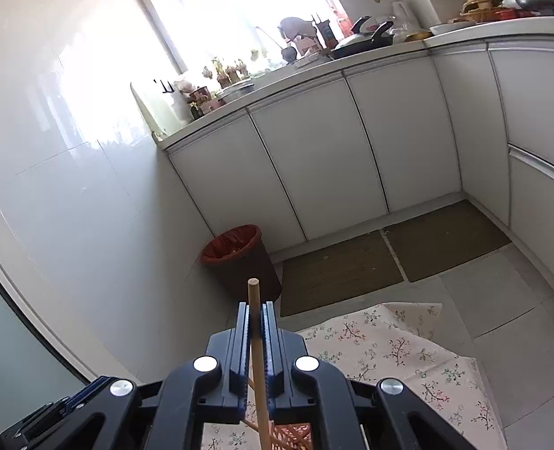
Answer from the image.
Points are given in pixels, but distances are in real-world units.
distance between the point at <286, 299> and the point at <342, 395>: 106.4cm
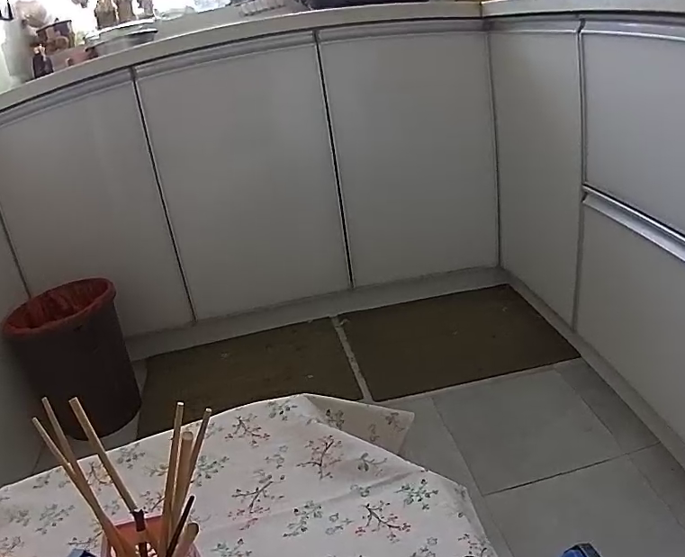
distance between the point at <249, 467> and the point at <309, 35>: 94.0cm
